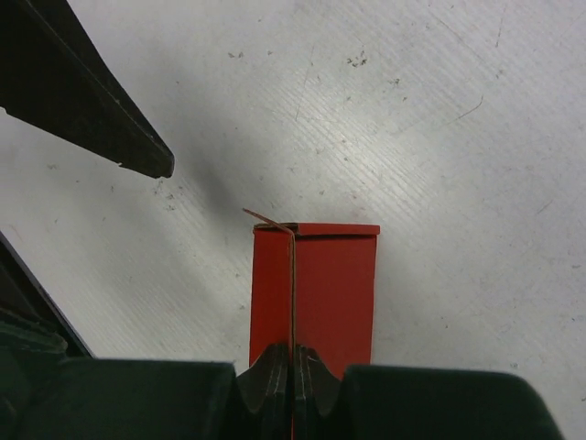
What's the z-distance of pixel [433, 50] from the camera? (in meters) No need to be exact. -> 0.21
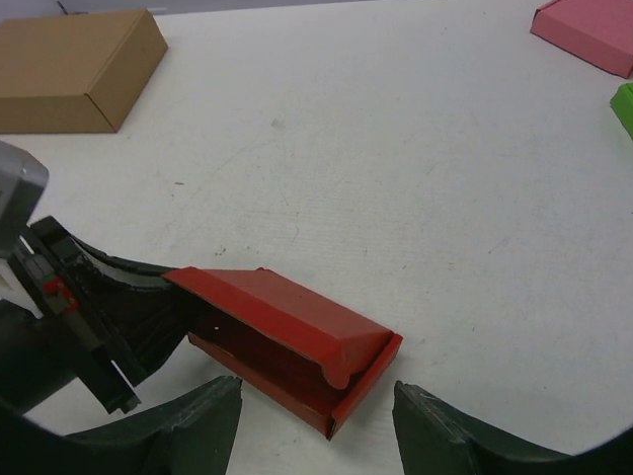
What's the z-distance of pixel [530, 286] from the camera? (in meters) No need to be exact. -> 0.30
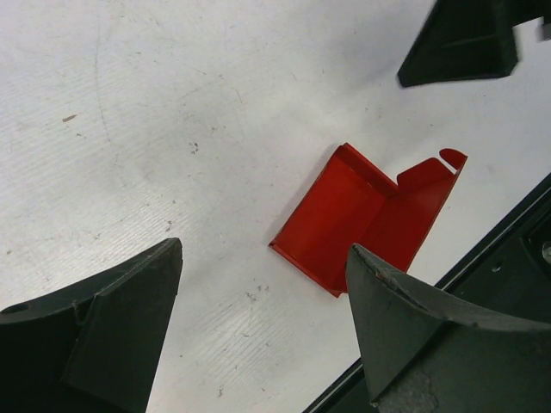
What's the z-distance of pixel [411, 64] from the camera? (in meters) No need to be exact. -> 0.25
